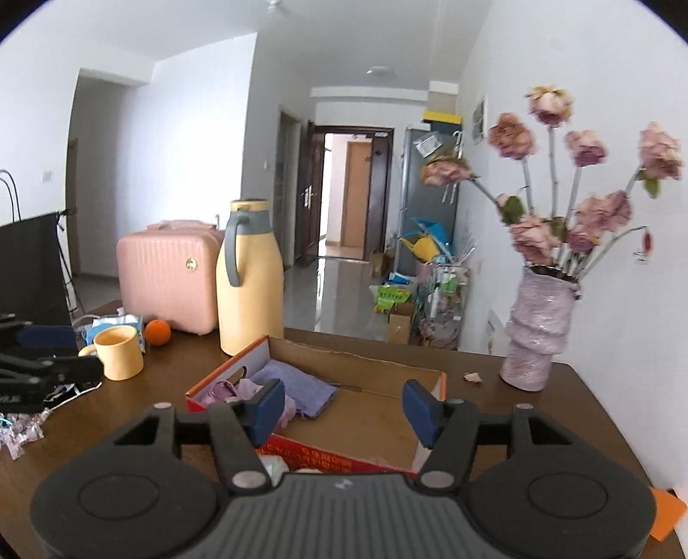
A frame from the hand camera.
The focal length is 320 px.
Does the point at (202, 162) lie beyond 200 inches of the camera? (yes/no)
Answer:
No
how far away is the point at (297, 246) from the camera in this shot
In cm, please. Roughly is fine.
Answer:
437
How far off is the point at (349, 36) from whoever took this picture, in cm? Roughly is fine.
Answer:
225
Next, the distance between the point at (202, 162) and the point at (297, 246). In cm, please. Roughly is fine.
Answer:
195
